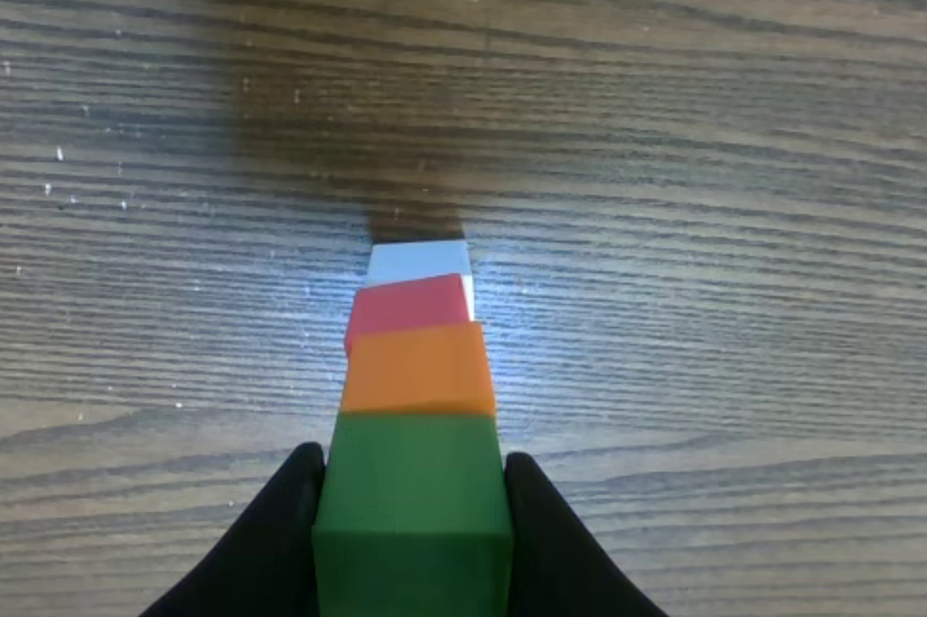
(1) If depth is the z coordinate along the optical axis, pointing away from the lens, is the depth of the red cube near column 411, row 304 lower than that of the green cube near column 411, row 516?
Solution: No
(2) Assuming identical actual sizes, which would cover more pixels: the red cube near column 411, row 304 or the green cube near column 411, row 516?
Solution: The green cube
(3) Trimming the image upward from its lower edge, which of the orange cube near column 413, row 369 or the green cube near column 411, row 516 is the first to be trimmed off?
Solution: The green cube
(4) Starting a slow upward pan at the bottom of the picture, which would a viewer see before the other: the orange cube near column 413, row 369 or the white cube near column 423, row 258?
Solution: The orange cube
